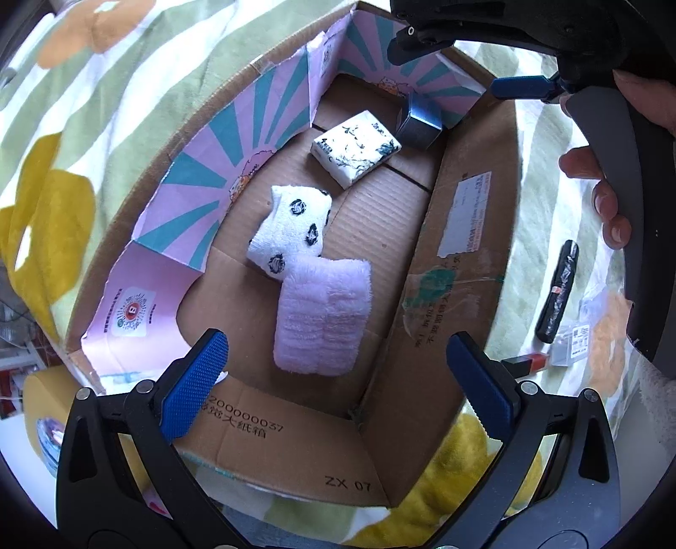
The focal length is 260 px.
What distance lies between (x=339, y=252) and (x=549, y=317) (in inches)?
10.91

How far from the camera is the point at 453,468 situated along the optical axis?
0.562ft

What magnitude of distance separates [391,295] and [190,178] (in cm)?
16.4

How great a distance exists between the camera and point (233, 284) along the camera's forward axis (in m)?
0.18

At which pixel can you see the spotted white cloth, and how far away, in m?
(292,232), 0.159 m

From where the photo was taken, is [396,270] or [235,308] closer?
[235,308]

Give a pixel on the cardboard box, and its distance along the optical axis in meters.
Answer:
[461, 270], 0.141 meters

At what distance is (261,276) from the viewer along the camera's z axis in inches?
7.18

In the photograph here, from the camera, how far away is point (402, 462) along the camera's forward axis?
9.9 cm

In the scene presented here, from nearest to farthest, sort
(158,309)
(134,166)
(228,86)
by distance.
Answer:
1. (228,86)
2. (158,309)
3. (134,166)

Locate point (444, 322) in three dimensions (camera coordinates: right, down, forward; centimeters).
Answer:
(5.9, 3.5, 13.4)

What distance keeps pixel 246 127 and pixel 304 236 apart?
7.8 cm

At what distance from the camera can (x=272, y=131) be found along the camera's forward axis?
168 millimetres

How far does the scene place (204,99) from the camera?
0.623 ft

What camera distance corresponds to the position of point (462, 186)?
176 mm

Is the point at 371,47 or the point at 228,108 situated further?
the point at 371,47

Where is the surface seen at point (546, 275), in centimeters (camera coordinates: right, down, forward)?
(27.1, 2.1, 25.7)

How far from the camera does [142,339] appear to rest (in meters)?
0.12
